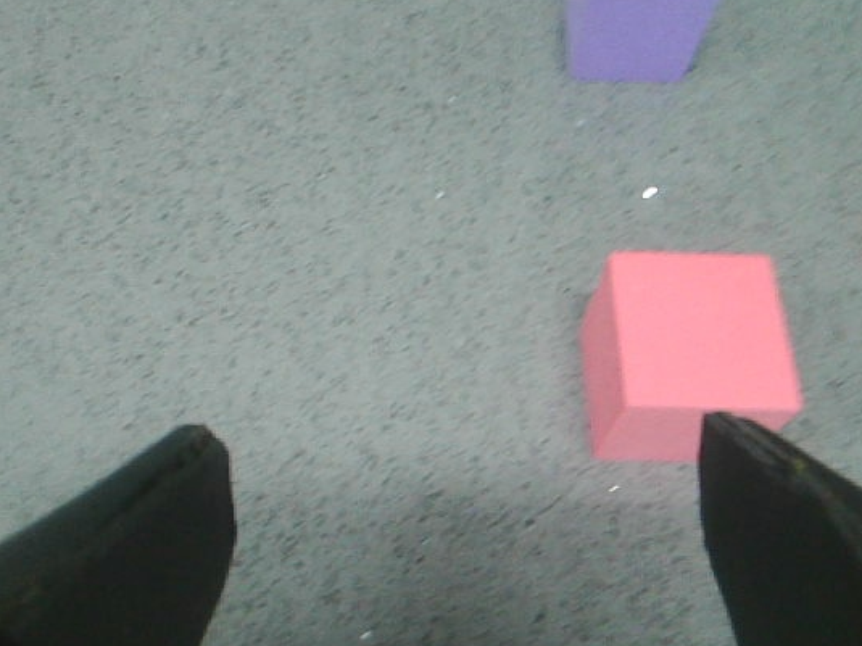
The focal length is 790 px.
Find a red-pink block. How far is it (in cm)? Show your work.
Location: (683, 331)
Opposite edges: (584, 356), (793, 356)
Span in pixels = 793 - 584 = 209 px
Physical span ≈ 8.0 cm
Depth = focal length * physical span / span in pixels = 790 * 8.0 / 209 = 30.2 cm
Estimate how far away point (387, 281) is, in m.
0.354
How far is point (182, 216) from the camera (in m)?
0.364
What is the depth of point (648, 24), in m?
0.390
